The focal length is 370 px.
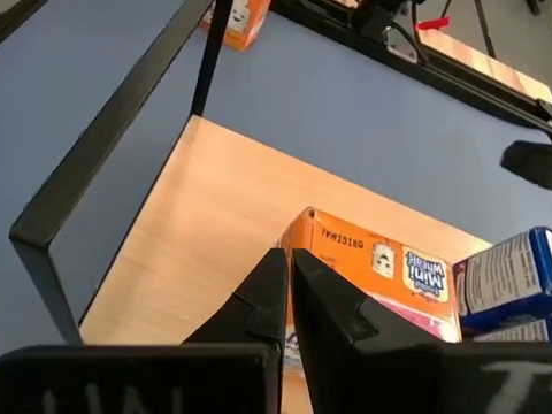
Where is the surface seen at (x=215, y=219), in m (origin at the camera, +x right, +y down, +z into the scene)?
(-0.044, 0.009, 0.273)

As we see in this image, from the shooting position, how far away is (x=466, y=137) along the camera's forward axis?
0.527m

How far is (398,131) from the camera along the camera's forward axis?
479mm

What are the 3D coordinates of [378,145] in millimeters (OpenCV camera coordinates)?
(121, -72, 449)

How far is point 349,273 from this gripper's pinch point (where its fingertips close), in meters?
0.034

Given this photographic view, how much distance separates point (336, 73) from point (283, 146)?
0.568ft

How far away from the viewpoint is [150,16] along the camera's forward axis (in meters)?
0.428

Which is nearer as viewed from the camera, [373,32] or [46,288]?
[46,288]

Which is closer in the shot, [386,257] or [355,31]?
[386,257]

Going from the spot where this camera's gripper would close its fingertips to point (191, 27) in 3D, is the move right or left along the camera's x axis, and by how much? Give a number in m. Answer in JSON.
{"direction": "left", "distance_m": 0.043}

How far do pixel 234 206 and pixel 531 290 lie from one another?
189mm

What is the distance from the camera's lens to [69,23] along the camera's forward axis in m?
0.378

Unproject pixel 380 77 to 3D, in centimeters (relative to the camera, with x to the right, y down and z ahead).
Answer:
(14.5, -18.1, 53.1)

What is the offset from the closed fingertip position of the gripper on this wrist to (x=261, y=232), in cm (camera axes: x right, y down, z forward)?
(-1.7, 0.1, 17.2)

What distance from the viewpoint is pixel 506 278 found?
197 mm

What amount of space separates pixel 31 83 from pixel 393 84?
0.442 m

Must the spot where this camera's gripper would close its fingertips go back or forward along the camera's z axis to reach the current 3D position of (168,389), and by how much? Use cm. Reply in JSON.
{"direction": "back", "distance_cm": 7.4}

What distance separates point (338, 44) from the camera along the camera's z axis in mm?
541

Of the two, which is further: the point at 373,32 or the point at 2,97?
the point at 373,32

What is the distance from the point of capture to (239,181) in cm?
29.9

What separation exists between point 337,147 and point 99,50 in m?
0.269

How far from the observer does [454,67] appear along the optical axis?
1.940ft

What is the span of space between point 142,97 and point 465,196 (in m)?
0.424

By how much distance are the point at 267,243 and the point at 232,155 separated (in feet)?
0.265

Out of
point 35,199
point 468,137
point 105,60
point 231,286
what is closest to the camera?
point 35,199

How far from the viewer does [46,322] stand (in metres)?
0.231

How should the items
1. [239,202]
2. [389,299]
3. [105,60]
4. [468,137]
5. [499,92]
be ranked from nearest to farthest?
[389,299] → [239,202] → [105,60] → [468,137] → [499,92]
